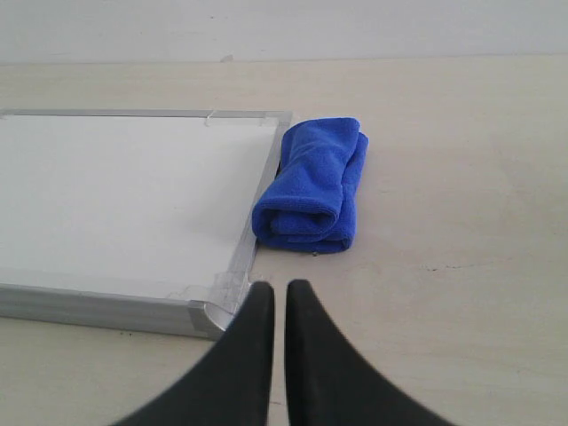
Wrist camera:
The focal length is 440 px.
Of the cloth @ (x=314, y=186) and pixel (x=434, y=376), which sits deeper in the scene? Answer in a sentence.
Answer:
In this photo, of the cloth @ (x=314, y=186) and pixel (x=434, y=376), the more distant one is the cloth @ (x=314, y=186).
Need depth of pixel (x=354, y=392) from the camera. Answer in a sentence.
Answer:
Seen from the camera, pixel (x=354, y=392) lies at a depth of 6.8 cm.
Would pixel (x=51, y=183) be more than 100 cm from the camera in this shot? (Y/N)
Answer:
N.
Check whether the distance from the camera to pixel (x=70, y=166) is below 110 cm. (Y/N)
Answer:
Y.
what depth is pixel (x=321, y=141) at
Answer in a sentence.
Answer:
The estimated depth of pixel (x=321, y=141) from the camera is 38.7 cm.
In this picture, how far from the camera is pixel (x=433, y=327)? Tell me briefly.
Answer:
Pixel (x=433, y=327) appears at a camera distance of 29.3 cm.
